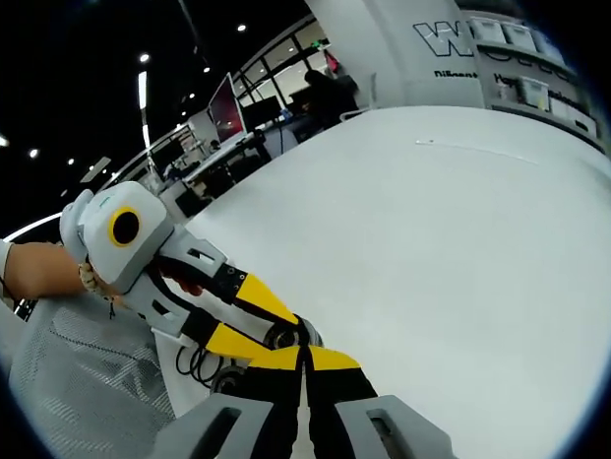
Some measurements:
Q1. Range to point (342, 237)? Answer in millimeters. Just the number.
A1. 222

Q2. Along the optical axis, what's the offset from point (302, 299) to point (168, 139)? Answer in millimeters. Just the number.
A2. 3852

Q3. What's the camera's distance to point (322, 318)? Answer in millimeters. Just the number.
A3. 153

